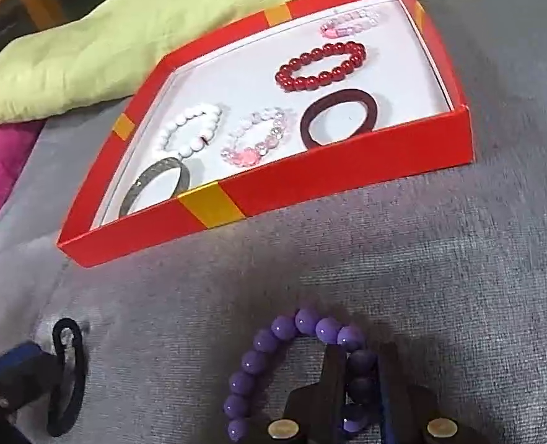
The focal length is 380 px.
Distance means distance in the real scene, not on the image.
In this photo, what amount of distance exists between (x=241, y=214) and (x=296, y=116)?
0.076m

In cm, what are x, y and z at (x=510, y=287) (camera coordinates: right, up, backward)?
(8.3, -2.2, -11.4)

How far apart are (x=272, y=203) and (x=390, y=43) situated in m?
0.163

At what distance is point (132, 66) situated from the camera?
0.414m

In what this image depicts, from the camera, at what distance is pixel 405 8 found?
283 millimetres

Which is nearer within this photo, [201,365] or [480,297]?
[480,297]

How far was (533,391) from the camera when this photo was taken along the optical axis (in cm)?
8.9

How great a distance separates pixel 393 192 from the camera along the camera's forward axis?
16.6 cm

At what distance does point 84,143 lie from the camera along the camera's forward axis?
438 millimetres

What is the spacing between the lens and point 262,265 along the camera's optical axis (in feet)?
0.565

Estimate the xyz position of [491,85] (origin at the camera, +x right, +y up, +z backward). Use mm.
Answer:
(126, 86, -191)

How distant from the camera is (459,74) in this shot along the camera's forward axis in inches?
8.29

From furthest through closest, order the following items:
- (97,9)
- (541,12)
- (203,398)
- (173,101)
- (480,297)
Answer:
(97,9)
(173,101)
(541,12)
(203,398)
(480,297)

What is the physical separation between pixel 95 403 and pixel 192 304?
0.079 m

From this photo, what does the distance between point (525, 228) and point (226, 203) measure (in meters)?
0.137

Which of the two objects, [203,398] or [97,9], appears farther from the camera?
[97,9]

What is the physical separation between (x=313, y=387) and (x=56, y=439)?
0.179 m

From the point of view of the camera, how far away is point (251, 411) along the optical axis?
0.424 feet

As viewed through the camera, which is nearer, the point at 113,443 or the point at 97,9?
the point at 113,443

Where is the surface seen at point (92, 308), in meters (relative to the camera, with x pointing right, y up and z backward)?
(-0.117, -0.050, -0.218)

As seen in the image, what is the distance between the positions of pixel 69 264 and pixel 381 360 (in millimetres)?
258

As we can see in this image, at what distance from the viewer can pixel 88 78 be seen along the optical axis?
0.421m

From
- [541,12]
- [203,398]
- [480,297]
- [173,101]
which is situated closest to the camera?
[480,297]
